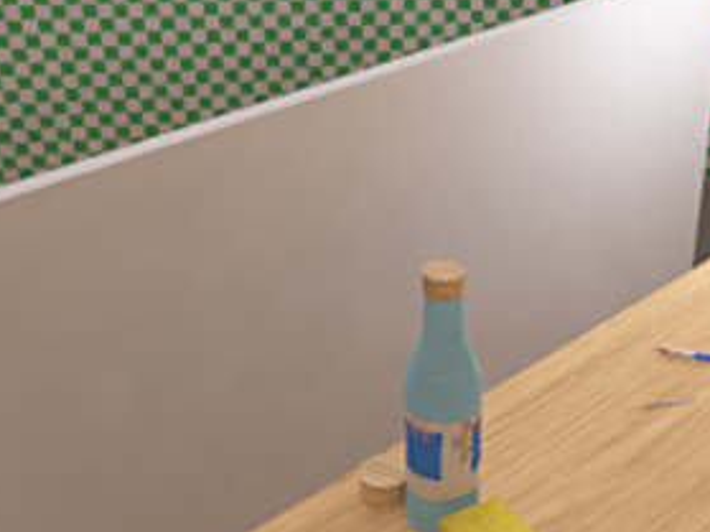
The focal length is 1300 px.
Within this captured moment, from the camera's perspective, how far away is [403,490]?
1.063 m

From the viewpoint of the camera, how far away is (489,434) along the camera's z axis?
3.782 feet

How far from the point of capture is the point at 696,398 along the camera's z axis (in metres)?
1.183

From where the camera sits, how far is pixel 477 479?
40.31 inches
